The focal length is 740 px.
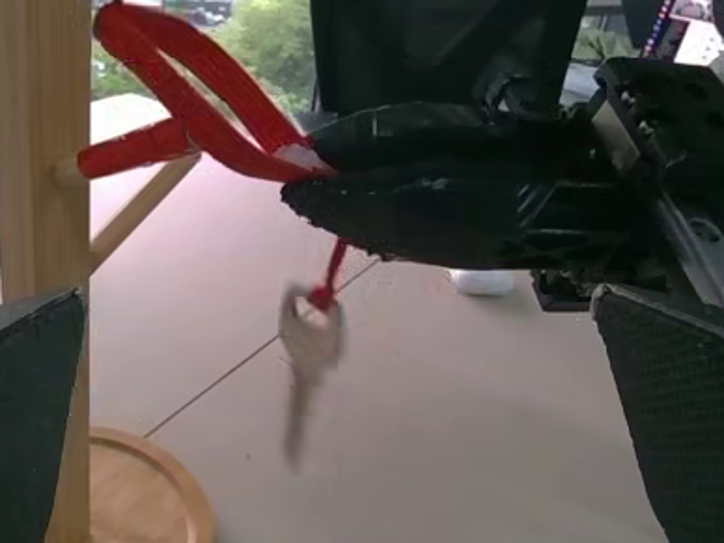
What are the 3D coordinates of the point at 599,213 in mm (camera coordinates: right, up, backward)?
(54, 13, -175)

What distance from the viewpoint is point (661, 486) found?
0.092 meters

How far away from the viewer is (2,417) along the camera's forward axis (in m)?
0.070

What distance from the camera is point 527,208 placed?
0.171m

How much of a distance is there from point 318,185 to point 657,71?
0.085 m

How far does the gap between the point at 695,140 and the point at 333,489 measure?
23.9 centimetres

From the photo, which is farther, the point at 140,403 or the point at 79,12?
the point at 140,403

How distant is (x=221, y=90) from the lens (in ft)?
0.527

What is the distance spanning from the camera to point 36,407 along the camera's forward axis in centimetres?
7.9

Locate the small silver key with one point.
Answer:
(306, 361)

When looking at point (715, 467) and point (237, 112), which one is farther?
point (237, 112)

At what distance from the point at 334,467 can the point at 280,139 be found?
235 mm

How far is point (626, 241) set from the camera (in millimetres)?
178

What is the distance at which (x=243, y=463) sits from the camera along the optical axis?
0.351m

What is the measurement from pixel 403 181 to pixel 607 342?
71 millimetres

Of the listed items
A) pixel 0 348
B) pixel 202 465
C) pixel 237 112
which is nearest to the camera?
pixel 0 348

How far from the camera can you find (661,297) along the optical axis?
3.83 inches

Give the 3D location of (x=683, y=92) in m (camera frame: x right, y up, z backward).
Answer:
(0.073, 0.041, -0.177)
